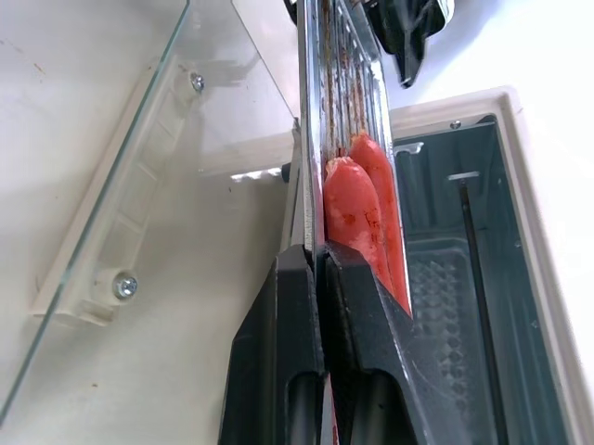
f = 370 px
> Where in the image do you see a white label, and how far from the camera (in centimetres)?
White label not visible.
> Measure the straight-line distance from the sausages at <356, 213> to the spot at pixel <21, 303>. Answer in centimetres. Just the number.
13
